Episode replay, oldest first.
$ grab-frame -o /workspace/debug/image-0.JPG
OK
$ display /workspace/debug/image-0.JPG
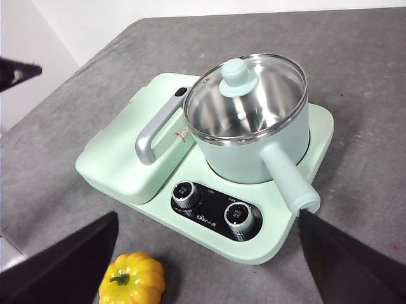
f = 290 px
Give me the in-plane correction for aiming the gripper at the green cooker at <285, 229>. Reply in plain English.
You point straight at the green cooker at <285, 229> after moving 8.7 cm to the right and 12.7 cm down.
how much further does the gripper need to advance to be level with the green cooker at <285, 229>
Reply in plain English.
The forward offset of the green cooker at <285, 229> from the gripper's fingertips along the approach axis is 16.6 cm.
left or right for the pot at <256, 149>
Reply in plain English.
Relative to the end effector, the pot at <256, 149> falls on the right.
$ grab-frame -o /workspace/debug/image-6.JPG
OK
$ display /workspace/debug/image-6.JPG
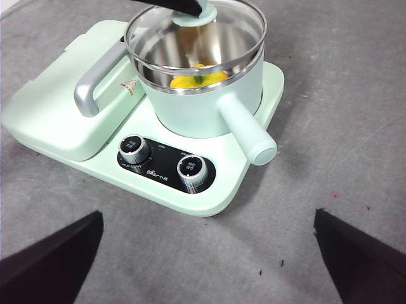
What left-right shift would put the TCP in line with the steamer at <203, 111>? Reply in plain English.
The arm's lateral step to align the jaws with the steamer at <203, 111> is 0.6 cm to the left.
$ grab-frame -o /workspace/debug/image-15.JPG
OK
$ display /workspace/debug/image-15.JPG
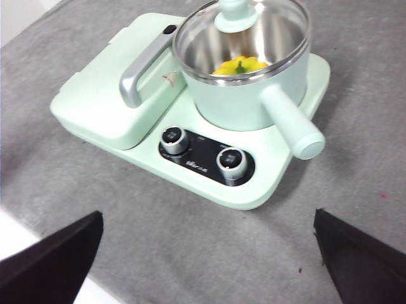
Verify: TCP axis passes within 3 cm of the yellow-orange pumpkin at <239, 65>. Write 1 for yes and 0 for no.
0
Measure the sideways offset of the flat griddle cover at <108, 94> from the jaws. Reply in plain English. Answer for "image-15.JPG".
The side-to-side move that centers the gripper on the flat griddle cover at <108, 94> is 14.3 cm to the left.
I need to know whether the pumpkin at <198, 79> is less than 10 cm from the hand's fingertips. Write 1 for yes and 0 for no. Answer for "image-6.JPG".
0
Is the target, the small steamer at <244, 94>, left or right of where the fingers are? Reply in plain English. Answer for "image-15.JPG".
In the photo, the small steamer at <244, 94> is found to the right of the gripper.
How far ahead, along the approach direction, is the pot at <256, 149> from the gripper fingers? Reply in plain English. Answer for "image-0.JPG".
The forward offset of the pot at <256, 149> from the gripper's fingertips along the approach axis is 19.4 cm.
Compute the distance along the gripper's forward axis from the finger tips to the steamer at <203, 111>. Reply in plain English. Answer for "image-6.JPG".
Projected onto the approach axis, the distance from the fingertips to the steamer at <203, 111> comes to 21.0 cm.
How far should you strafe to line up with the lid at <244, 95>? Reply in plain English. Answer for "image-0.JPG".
For the fingers to line up with the lid at <244, 95>, the hand should shift 4.6 cm to the right.
